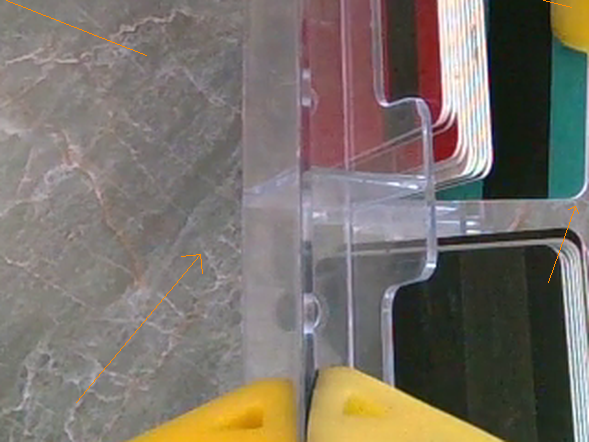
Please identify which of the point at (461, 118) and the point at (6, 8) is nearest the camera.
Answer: point at (461, 118)
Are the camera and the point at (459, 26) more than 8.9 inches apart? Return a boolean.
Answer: False
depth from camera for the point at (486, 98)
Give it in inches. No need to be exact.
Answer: 4
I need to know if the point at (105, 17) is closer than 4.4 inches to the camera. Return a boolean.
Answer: False
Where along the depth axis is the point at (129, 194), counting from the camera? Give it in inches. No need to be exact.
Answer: 7
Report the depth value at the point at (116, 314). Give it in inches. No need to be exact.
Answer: 7
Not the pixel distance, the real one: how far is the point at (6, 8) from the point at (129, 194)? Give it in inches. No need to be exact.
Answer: 2
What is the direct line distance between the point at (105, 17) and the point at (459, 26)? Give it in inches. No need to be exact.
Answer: 4
